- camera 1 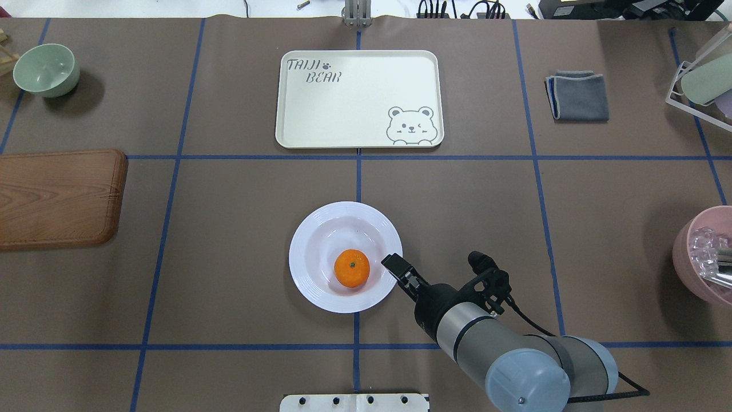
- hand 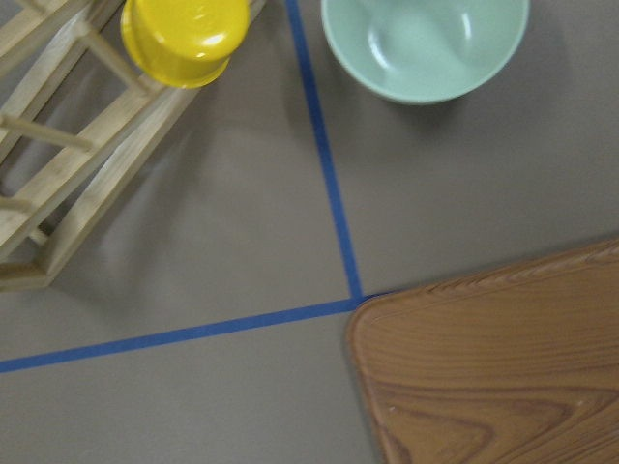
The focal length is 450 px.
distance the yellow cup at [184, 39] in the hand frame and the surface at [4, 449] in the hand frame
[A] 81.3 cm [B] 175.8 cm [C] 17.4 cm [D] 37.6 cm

[D]

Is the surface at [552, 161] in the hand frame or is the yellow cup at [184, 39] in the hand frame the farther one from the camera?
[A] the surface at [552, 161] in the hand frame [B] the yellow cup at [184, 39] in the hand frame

[A]

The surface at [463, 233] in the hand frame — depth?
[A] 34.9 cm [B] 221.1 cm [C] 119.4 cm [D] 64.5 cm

[A]

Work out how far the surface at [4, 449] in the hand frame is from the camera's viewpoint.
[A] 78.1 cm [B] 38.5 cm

[B]

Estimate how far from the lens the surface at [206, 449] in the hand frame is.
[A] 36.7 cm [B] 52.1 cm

[A]

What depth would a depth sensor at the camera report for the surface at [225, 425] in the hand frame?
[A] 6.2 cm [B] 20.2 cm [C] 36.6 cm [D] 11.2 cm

[C]

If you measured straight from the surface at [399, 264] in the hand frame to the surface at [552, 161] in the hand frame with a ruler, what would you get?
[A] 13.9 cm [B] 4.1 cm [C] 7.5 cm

[A]

